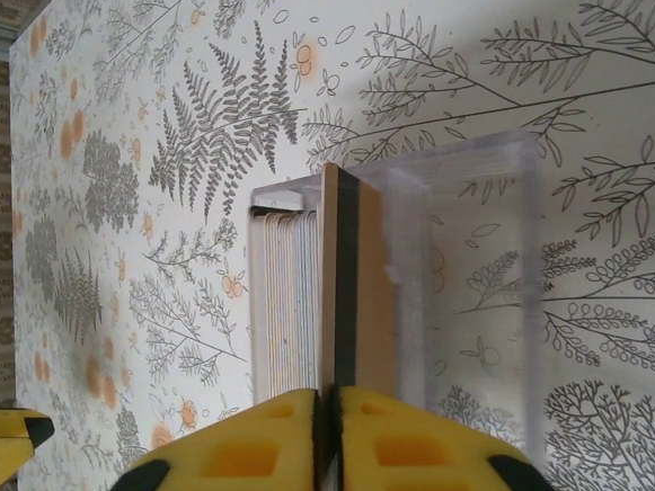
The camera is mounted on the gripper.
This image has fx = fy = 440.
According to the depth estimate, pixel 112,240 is three hundred sixty-three millimetres from the camera.
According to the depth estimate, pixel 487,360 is one hundred forty-one millimetres from the camera.
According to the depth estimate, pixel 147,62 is three hundred six millimetres from the camera.
